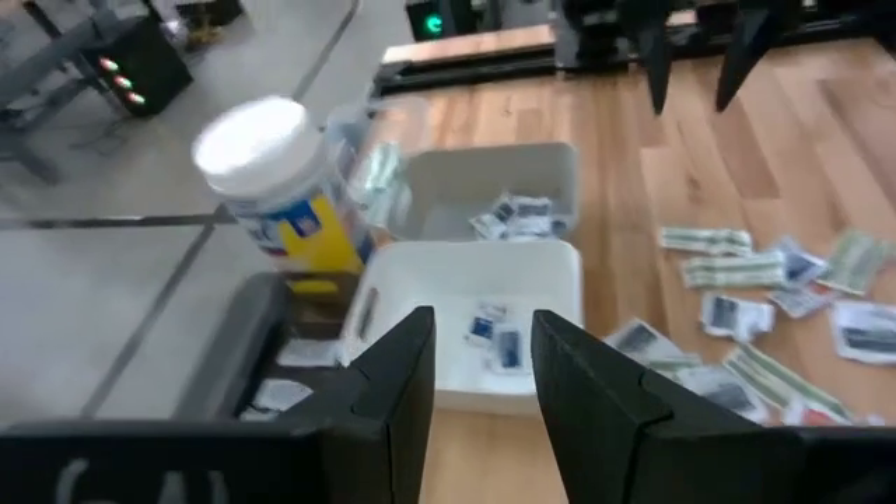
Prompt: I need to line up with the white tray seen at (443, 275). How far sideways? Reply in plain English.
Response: Something like 1.9 cm left.

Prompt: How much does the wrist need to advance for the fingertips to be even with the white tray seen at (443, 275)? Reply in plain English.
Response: Something like 32.7 cm.

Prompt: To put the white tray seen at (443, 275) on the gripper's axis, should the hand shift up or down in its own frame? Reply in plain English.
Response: It's down in the gripper's frame.

